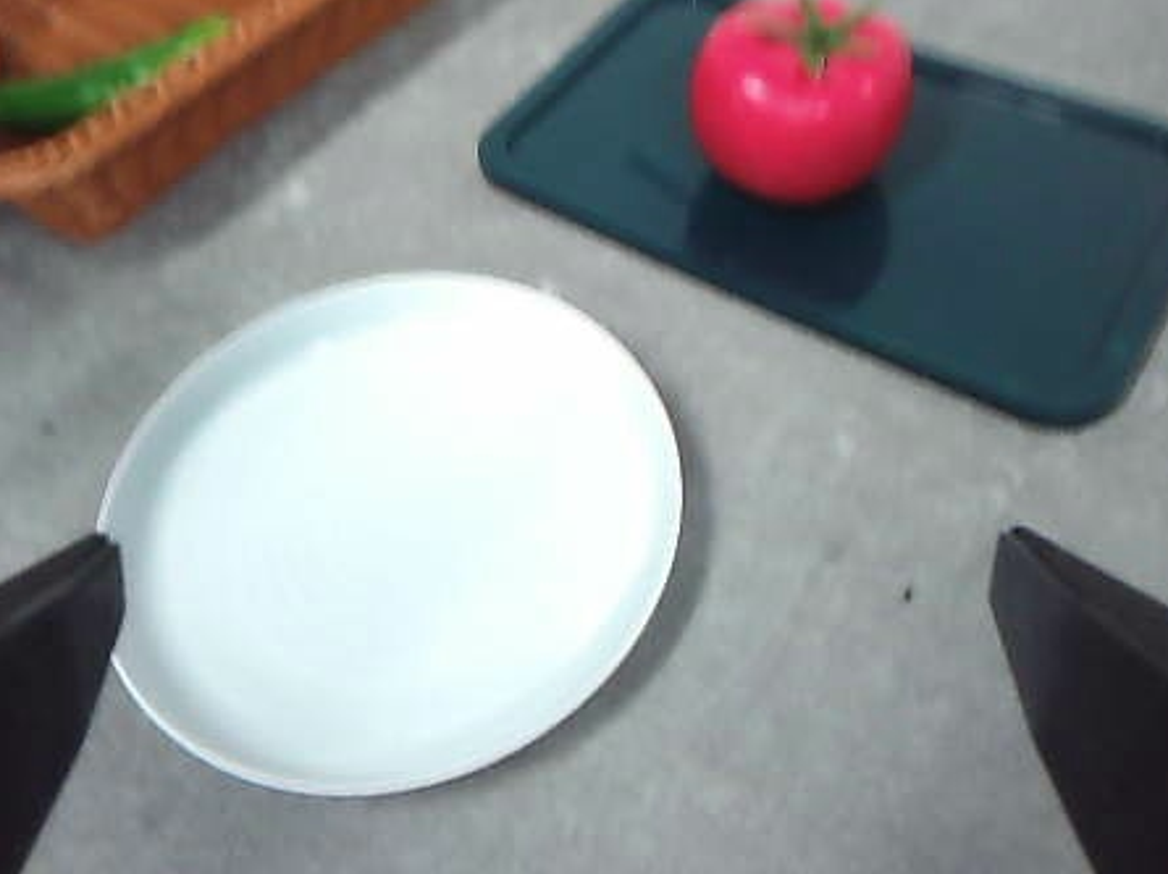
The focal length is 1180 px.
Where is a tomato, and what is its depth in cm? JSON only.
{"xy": [804, 98], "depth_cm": 42.0}
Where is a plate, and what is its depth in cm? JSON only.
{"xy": [389, 523], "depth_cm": 38.4}
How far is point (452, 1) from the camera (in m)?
0.59
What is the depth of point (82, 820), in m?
0.33
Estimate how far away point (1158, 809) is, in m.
0.09
